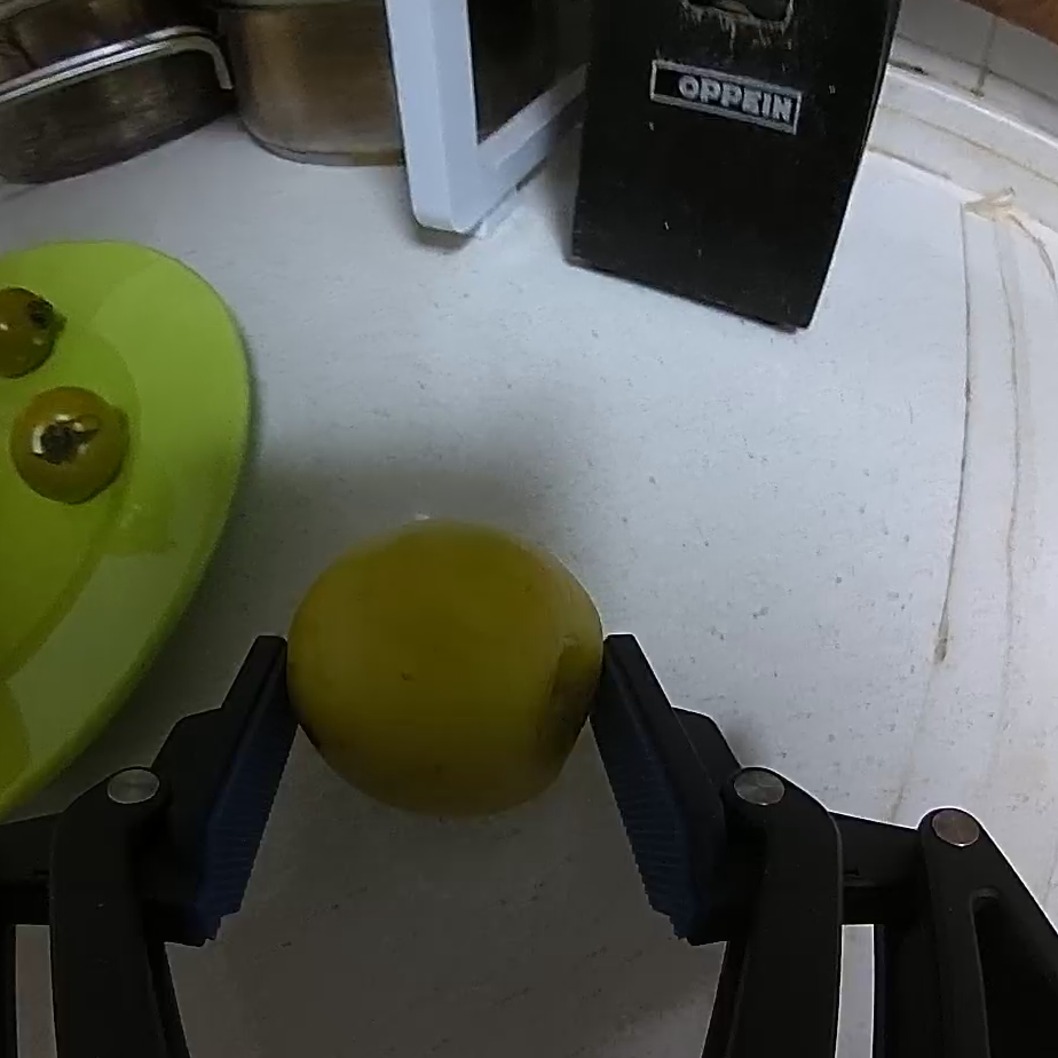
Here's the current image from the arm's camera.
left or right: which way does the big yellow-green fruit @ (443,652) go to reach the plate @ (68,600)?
left
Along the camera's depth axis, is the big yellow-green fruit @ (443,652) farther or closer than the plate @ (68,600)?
closer
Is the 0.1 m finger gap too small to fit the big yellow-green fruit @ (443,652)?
no
